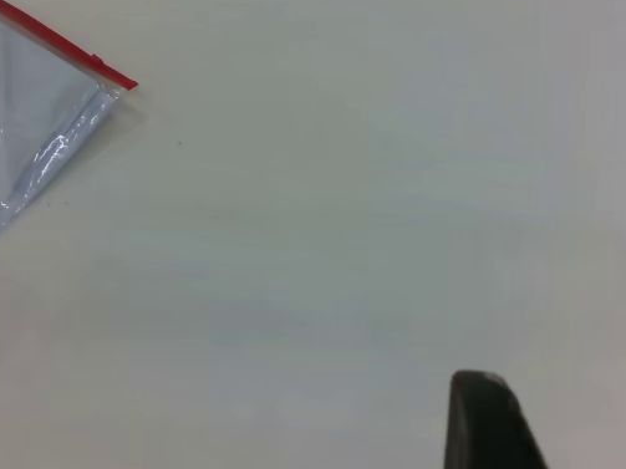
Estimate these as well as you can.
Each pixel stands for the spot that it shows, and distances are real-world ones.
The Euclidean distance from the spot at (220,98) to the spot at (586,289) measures 305 millimetres.
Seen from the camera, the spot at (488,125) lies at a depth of 586 millimetres.
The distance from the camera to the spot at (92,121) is 583 millimetres.
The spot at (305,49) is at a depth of 626 millimetres.
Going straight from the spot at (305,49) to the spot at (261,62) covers 39 millimetres.
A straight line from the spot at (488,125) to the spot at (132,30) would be 305 millimetres long.
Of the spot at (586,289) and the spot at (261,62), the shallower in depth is the spot at (586,289).
